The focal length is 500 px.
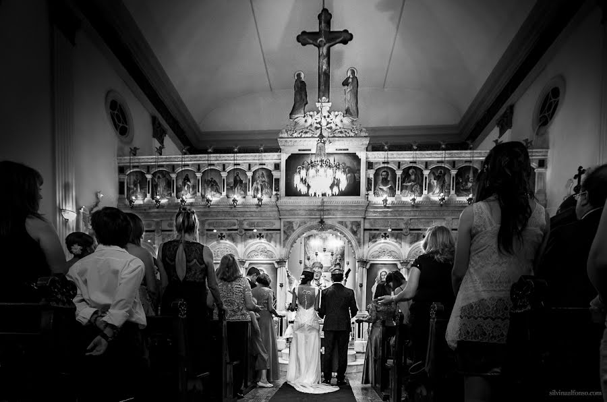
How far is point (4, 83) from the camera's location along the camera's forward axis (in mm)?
8664

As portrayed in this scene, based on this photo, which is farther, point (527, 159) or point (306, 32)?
point (306, 32)

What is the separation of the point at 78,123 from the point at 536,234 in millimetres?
10846

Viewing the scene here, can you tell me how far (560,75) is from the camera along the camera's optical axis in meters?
10.8

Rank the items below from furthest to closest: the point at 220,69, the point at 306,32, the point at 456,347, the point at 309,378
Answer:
1. the point at 220,69
2. the point at 306,32
3. the point at 309,378
4. the point at 456,347

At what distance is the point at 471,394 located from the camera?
2.42 m

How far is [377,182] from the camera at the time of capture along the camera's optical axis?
13320mm

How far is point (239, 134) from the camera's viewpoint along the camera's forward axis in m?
18.8

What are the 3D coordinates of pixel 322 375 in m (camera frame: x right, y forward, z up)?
(0.36, 9.34, -3.27)

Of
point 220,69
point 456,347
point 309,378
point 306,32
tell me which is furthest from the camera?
point 220,69

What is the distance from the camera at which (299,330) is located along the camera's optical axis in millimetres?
8586

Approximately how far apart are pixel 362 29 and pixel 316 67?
8.24ft

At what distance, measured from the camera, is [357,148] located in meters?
13.3

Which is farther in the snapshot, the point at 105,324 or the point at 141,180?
the point at 141,180

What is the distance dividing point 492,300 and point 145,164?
12.1 metres

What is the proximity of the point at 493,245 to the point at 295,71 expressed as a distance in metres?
15.3

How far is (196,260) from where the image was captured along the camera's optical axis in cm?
500

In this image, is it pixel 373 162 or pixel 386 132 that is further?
pixel 386 132

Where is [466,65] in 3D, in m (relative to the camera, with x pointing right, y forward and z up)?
(4.85, 14.84, 4.02)

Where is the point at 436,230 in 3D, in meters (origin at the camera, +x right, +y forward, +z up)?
(1.30, 4.88, -0.29)

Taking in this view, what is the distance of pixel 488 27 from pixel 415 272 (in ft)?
32.4

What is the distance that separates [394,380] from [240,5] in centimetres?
1136

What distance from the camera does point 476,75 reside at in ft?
48.7
